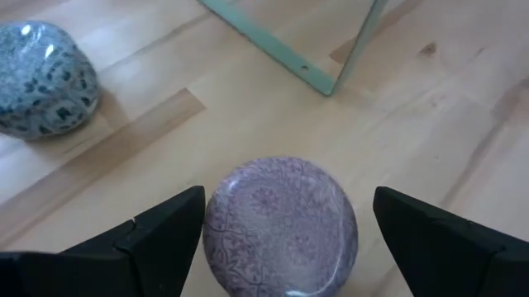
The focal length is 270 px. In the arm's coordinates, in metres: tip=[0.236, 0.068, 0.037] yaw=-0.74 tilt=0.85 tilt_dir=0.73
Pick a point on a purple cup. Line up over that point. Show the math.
Purple cup: pixel (279, 216)
Going straight down, the gripper lands at: (291, 197)
Gap right in the picture ~ -0.008 m
Gap up in the picture ~ -0.012 m
Picture right, in the arm's axes = (cos(yaw), sin(yaw)) = (cos(-0.74), sin(-0.74)) = (0.738, -0.674)
Picture up, in the arm's axes = (-sin(yaw), cos(yaw)) = (0.674, 0.738)
Move = gap right * picture right + gap up * picture up = -0.008 * (0.738, -0.674) + (-0.012) * (0.674, 0.738) = (-0.014, -0.003) m
Target = tip + move = (0.236, 0.068) + (-0.014, -0.003) = (0.222, 0.065) m
Length of the move = sqrt((-0.014)**2 + (-0.003)**2) = 0.014 m
Already lined up (within 0.02 m)? 0.014 < 0.02, so yes
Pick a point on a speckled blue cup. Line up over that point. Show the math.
Speckled blue cup: pixel (45, 78)
Going straight down, the gripper lands at: (291, 197)
Gap right in the picture ~ -0.124 m
Gap up in the picture ~ 0.062 m
Picture right, in the arm's axes = (cos(yaw), sin(yaw)) = (cos(-0.74), sin(-0.74)) = (0.738, -0.674)
Picture up, in the arm's axes = (-sin(yaw), cos(yaw)) = (0.674, 0.738)
Move = gap right * picture right + gap up * picture up = -0.124 * (0.738, -0.674) + 0.062 * (0.674, 0.738) = (-0.050, 0.129) m
Target = tip + move = (0.236, 0.068) + (-0.050, 0.129) = (0.186, 0.197) m
Length of the move = sqrt((-0.050)**2 + 0.129**2) = 0.138 m
Already lined up (within 0.02 m)? 0.138 >= 0.02, so no
